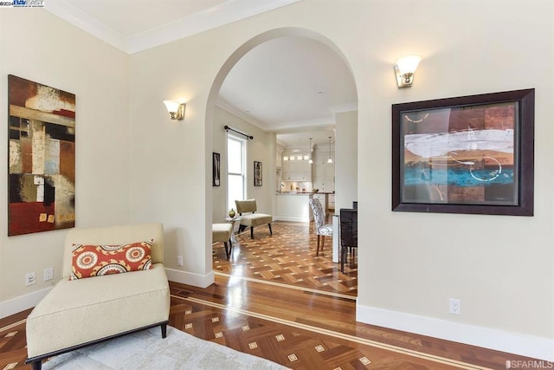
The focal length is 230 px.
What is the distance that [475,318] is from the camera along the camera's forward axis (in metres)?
1.74

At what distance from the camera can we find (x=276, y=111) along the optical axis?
19.3 feet

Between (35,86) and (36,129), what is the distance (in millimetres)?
423

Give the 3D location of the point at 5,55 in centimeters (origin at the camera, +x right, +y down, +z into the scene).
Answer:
(-243, -116, 209)

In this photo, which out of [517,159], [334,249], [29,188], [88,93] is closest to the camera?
[517,159]

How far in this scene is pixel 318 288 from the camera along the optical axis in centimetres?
273

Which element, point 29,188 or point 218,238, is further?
point 218,238

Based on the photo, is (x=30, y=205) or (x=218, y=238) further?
(x=218, y=238)

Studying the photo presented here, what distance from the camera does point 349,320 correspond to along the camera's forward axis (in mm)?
2062

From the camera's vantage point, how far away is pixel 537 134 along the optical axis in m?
1.58

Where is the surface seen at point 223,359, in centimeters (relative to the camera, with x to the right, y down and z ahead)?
(-37, 120, 160)

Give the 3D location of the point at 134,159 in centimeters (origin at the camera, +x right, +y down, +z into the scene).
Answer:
(-189, -33, 309)

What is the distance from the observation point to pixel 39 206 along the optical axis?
2.31 metres

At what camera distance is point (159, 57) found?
2.93 meters

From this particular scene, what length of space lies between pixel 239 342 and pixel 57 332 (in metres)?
1.18

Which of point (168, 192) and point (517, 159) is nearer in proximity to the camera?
point (517, 159)

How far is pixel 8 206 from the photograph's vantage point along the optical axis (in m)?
2.11

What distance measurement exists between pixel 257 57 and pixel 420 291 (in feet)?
11.0

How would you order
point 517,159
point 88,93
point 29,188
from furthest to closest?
point 88,93 → point 29,188 → point 517,159

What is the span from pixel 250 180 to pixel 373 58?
4.96 meters

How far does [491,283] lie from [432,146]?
3.56 feet

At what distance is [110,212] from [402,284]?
10.9 ft

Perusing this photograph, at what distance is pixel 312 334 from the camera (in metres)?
1.86
